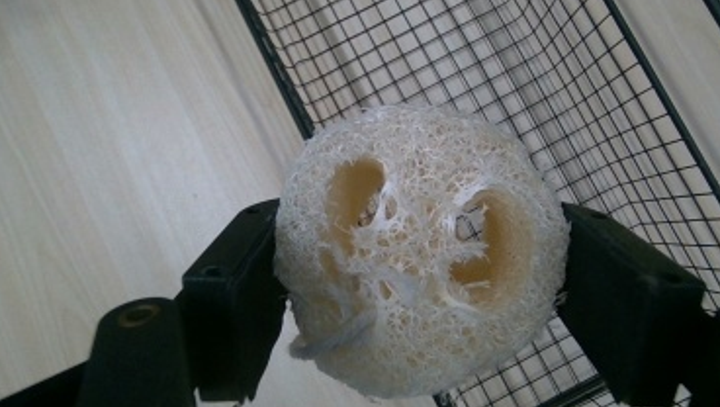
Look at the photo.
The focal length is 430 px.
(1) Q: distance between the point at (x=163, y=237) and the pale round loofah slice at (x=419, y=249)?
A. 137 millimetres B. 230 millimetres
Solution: B
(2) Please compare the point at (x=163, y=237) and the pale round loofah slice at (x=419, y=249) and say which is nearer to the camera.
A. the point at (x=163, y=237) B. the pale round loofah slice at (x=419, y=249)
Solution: B
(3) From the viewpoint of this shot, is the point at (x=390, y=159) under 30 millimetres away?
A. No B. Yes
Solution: A
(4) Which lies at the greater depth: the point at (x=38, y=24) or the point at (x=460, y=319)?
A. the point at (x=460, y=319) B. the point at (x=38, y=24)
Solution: B
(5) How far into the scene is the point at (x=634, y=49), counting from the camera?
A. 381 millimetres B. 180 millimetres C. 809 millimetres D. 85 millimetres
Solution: B
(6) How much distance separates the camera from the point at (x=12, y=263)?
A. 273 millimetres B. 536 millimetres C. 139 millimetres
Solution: A
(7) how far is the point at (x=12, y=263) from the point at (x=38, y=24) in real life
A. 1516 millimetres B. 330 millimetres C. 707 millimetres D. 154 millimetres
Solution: D
